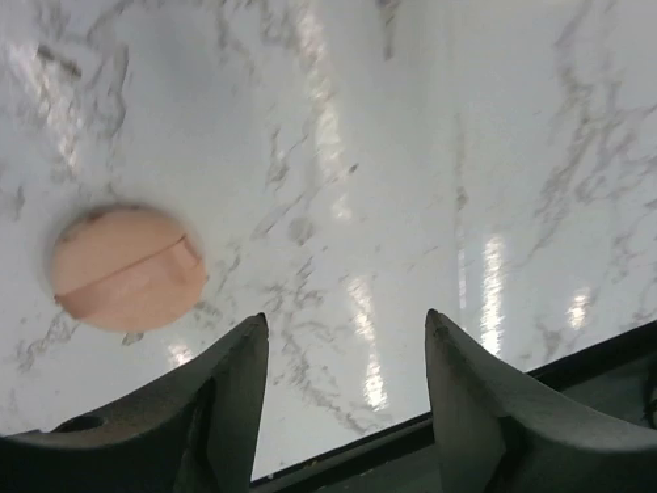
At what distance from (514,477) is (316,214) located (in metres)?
0.18

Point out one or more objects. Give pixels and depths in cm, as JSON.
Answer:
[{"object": "sponge", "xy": [127, 266], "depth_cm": 19.6}]

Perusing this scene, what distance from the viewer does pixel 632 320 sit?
14.29 inches

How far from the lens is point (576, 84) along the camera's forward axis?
0.803 feet

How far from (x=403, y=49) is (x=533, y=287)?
0.17m

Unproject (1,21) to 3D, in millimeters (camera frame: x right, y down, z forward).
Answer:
(-104, -71, 169)

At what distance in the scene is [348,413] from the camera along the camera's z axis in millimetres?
319

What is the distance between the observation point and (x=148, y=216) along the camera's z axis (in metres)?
0.21

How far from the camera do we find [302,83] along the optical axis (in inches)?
8.13

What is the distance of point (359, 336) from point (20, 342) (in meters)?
0.16

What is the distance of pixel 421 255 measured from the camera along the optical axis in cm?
27.0

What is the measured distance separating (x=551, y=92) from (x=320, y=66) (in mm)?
116

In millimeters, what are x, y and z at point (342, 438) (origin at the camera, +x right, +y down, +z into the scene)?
(9, 125, 330)

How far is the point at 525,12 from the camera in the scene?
218 millimetres

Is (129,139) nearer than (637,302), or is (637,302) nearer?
(129,139)

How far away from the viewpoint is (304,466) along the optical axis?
0.33 metres

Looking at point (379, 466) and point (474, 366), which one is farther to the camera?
point (379, 466)

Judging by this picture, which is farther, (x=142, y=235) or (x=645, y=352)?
(x=645, y=352)
